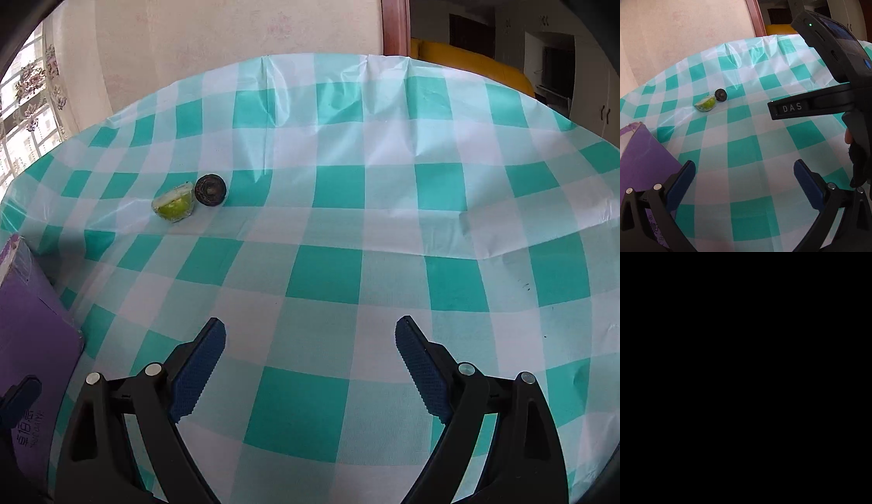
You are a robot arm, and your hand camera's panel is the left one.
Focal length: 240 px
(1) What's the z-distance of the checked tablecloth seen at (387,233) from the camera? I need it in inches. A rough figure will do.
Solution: approximately 9 in
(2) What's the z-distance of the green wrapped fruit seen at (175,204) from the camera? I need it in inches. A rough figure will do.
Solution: approximately 10 in
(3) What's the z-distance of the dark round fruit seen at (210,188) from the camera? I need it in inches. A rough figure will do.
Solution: approximately 10 in
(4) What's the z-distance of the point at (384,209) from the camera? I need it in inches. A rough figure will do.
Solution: approximately 9 in
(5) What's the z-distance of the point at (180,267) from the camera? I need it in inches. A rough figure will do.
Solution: approximately 8 in
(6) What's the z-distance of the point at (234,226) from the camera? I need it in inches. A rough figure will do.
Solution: approximately 10 in
